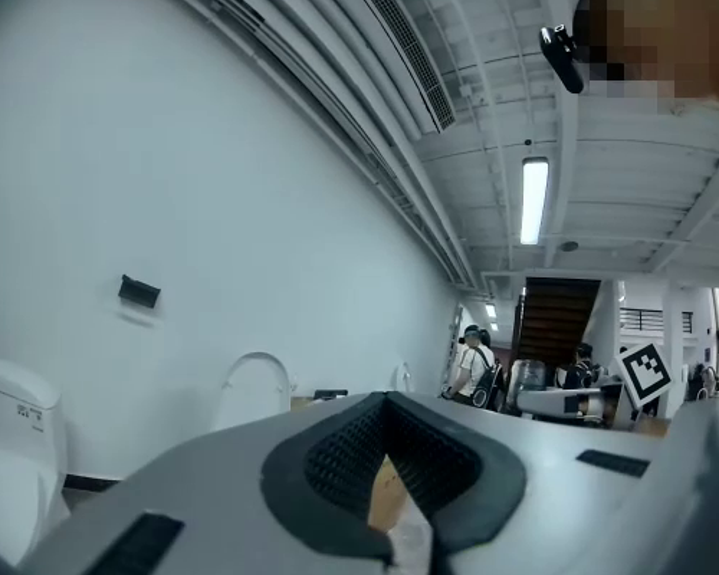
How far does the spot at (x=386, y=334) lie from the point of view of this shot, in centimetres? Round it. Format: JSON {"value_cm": 214}
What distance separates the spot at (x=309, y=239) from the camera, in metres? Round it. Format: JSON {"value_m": 1.42}
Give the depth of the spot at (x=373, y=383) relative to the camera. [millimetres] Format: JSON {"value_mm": 2009}
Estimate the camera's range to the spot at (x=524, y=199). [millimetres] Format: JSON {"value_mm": 1403}
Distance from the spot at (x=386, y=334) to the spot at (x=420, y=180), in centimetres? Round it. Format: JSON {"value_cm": 146}
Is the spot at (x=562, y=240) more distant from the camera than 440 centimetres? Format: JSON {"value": false}
